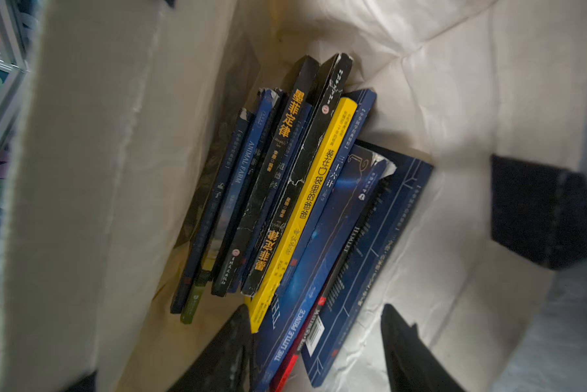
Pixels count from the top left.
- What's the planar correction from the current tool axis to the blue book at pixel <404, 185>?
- Right 2.5 inches, up 0.9 inches
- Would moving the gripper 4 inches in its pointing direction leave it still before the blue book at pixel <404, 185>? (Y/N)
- N
